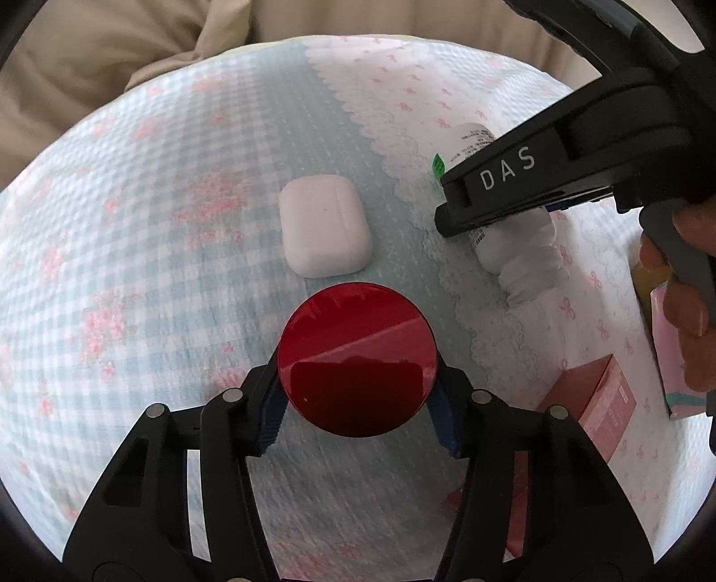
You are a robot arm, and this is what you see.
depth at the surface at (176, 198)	15 centimeters
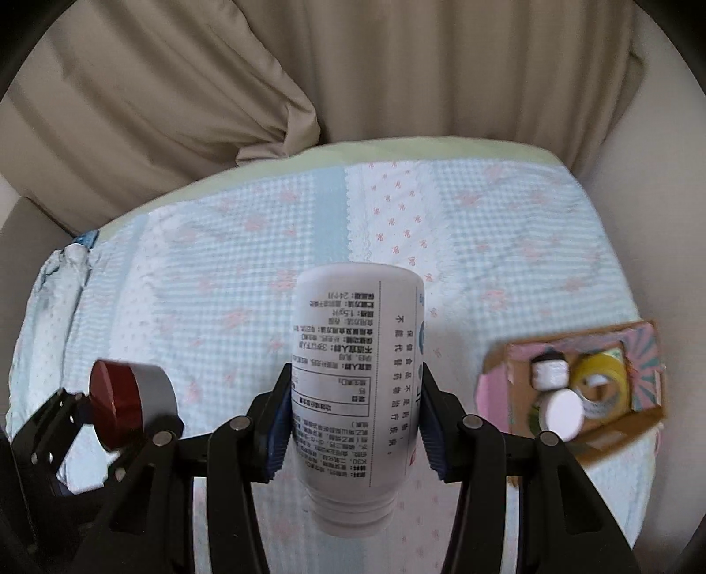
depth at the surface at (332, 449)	7 centimeters
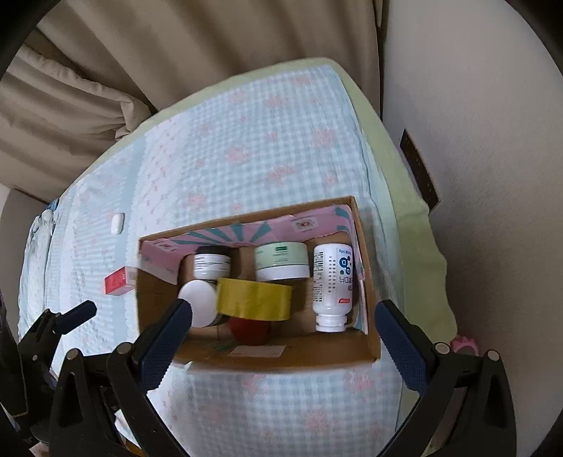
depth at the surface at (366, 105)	37 centimeters
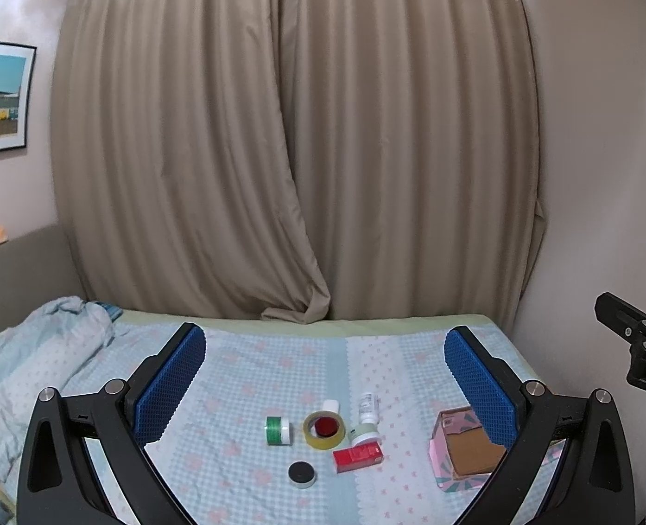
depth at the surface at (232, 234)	98 centimeters
